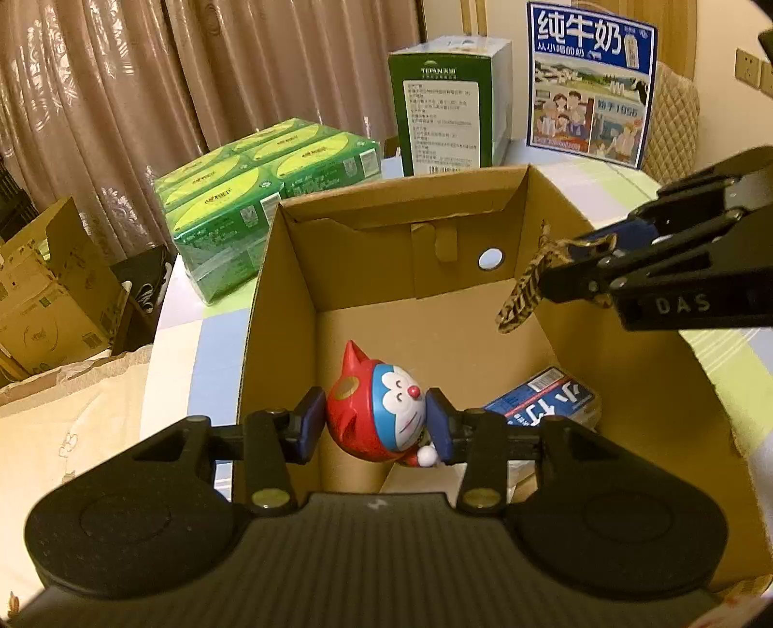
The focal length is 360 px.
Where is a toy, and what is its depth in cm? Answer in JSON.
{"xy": [377, 413], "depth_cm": 13.2}
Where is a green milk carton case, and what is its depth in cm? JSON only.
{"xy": [339, 160], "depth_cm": 39.1}
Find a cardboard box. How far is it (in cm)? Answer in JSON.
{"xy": [452, 86], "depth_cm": 35.7}
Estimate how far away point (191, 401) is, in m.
0.301
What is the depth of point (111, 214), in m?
1.202
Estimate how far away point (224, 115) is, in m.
1.089
